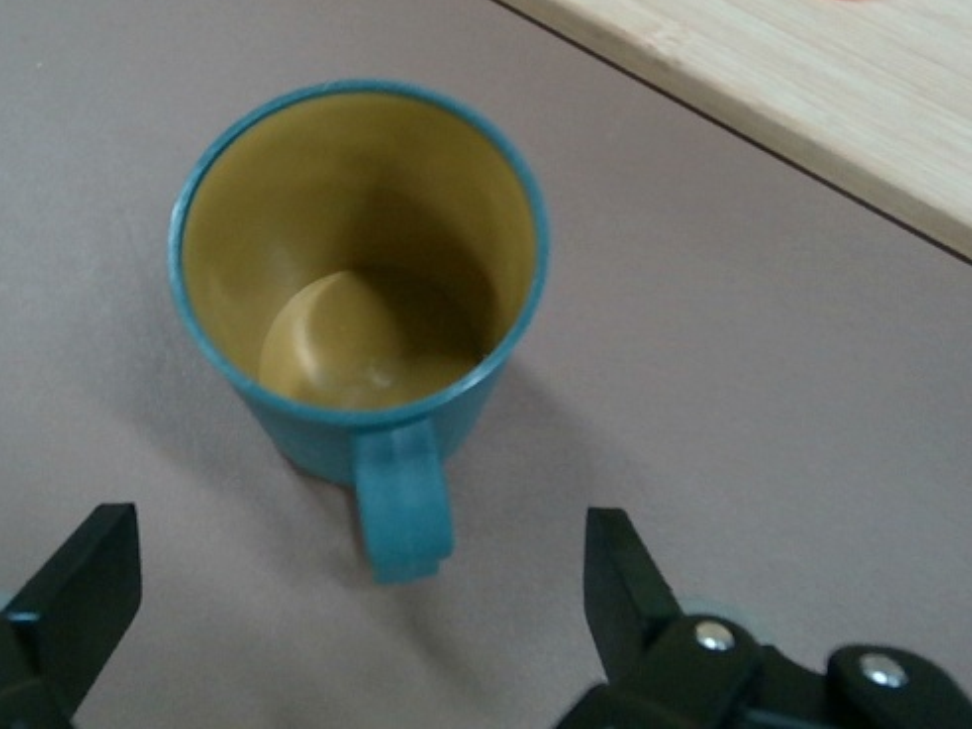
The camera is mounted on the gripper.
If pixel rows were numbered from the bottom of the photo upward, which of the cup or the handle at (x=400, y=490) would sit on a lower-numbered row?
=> the handle
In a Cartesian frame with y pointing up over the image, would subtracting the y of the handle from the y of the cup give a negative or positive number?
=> positive
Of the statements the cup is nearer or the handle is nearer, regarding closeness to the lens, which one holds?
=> the handle is nearer
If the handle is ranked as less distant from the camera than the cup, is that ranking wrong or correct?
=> correct
